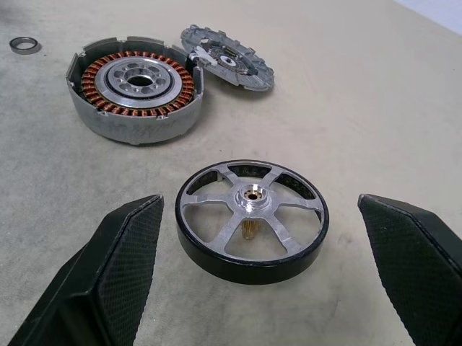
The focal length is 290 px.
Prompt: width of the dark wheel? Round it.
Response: For the dark wheel, the width is 3 inches.

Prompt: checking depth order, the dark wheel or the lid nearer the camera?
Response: From the camera's viewpoint, the closer of the dark wheel and the lid is the dark wheel.

